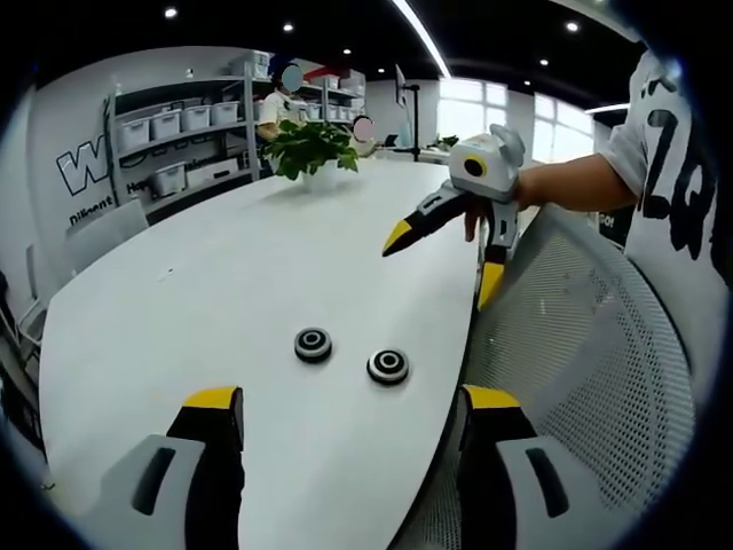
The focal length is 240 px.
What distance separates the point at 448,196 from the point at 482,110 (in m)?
5.263

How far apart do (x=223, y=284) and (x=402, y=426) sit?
36.6 centimetres

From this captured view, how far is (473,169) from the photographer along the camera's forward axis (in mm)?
217

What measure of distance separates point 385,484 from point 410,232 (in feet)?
0.821

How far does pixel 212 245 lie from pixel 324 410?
0.512m

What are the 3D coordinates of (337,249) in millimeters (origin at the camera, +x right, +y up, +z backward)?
(-51, 61, -482)

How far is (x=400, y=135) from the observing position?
1.883 m

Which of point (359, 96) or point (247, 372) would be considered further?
point (359, 96)

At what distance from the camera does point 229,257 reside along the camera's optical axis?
1.544 ft

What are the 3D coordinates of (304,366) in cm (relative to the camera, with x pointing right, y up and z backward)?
(-6.5, -9.6, -25.4)

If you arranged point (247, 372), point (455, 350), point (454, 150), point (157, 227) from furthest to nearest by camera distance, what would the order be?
point (157, 227)
point (455, 350)
point (247, 372)
point (454, 150)

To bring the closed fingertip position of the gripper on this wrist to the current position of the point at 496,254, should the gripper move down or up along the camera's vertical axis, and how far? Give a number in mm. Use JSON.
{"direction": "up", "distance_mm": 86}

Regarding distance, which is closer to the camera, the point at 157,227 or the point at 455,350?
the point at 455,350

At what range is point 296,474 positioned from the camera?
153mm

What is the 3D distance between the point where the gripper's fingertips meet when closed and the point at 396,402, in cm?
12.4

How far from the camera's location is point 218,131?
1.704 m

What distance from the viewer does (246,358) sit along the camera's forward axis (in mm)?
259

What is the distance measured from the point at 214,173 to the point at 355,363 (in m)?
2.538

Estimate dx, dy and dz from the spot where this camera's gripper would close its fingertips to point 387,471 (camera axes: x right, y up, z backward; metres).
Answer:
(0.018, -0.105, -0.044)

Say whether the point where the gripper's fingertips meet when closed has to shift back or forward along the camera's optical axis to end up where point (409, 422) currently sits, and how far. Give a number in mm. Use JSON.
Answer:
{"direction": "forward", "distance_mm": 84}

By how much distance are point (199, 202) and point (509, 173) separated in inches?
106.21

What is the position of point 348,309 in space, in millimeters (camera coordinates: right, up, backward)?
(-19, -42, -333)

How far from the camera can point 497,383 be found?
0.734ft

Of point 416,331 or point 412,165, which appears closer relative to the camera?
point 416,331

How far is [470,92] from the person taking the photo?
3501 mm

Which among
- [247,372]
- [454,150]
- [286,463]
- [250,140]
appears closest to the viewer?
[286,463]

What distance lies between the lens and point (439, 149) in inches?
137.13
